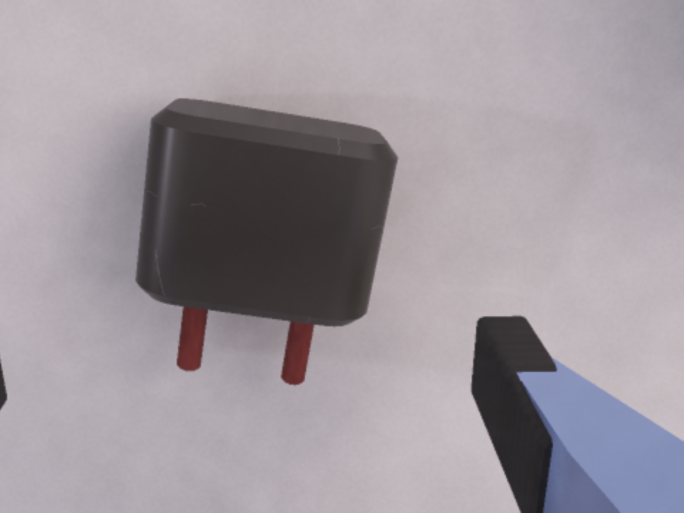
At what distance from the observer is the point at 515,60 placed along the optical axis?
0.130 metres

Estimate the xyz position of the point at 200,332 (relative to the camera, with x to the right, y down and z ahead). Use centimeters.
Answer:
(-2.5, 1.3, 12.7)

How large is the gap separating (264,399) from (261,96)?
0.199 ft

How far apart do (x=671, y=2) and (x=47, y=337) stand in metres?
0.130

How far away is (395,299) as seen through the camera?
14.3cm

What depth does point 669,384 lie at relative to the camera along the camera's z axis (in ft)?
0.503

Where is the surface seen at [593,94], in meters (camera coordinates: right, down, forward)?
(0.045, -0.029, 0.133)

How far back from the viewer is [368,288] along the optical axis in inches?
4.67

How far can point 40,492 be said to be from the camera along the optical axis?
0.151 meters

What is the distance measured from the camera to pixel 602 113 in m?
0.135

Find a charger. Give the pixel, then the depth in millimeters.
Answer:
(261, 220), 110 millimeters

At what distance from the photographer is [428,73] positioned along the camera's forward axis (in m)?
0.130

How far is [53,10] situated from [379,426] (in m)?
0.100

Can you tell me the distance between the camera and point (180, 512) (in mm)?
155

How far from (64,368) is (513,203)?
0.093 meters
